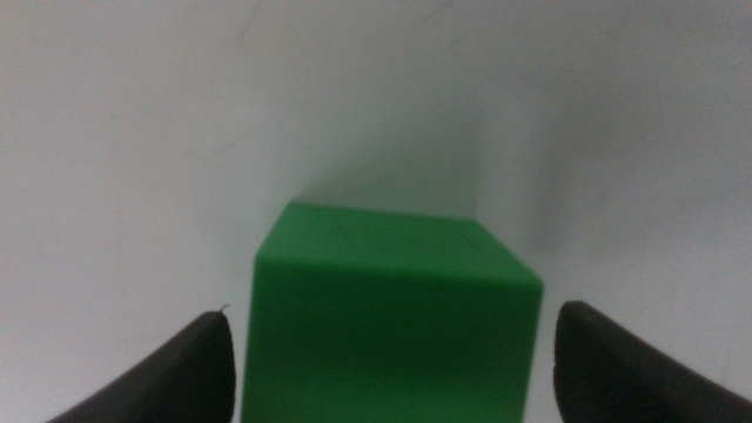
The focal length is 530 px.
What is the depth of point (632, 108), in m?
0.140
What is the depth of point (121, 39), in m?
0.132
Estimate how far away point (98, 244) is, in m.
0.141
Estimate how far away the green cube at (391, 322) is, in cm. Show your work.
Physical size ≈ 5.9 cm
Endpoints: (250, 310), (535, 335)
Size in the image = √((535 - 250)² + (335 - 310)²) = 286 px
Distance from the camera = focal length × physical size / size in the image = 530 × 5.9 / 286 = 10.9 cm
